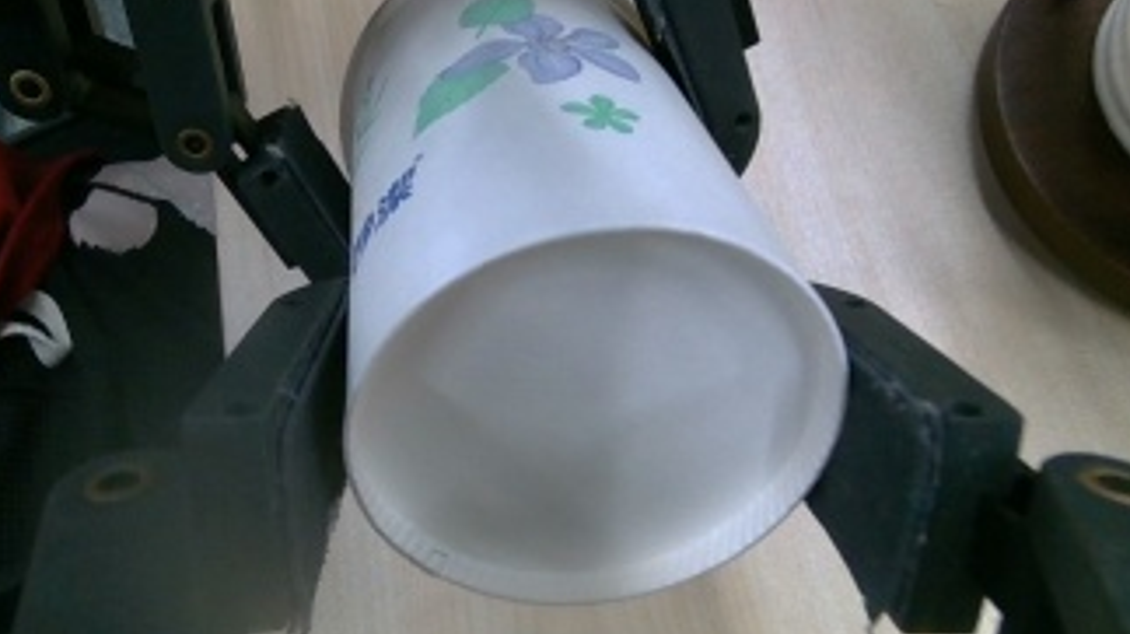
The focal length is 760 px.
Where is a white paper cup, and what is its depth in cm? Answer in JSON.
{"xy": [596, 362], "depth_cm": 6.7}
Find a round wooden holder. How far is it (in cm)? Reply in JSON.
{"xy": [1093, 204], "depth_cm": 14.6}
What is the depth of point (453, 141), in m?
0.075
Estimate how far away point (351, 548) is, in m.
0.168
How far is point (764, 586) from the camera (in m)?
0.149
